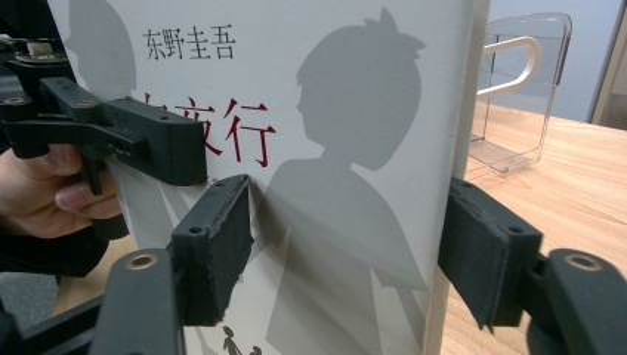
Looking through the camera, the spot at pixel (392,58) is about 0.06 metres away.
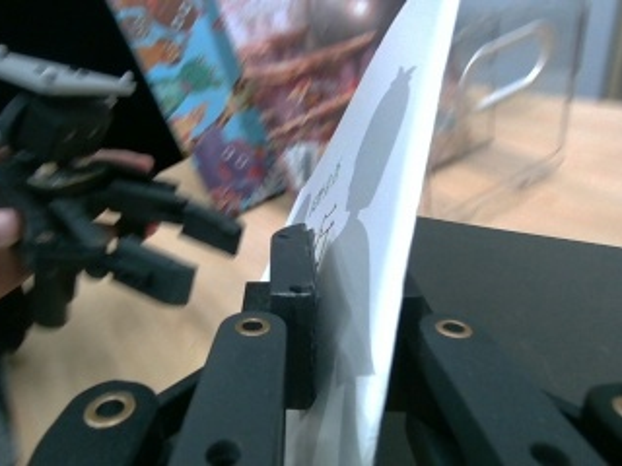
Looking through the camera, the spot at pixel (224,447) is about 0.05 metres away.
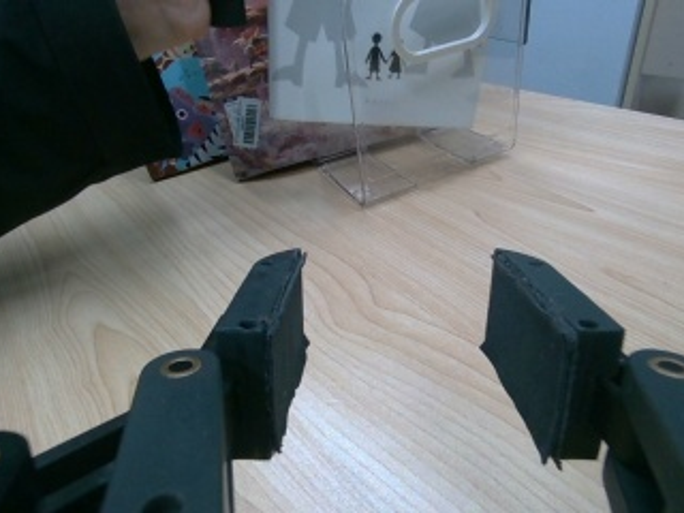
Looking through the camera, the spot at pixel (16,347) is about 0.26 metres away.
